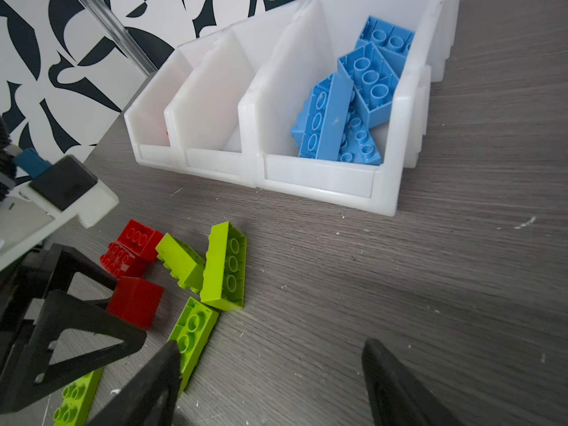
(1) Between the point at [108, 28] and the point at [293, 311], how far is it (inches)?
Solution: 32.9
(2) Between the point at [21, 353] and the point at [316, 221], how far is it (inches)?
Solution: 8.4
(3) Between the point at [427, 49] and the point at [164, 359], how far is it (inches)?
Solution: 7.4
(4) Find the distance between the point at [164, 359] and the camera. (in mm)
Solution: 75
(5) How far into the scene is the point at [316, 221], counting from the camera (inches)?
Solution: 8.2
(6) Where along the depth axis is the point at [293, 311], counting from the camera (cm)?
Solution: 17.9
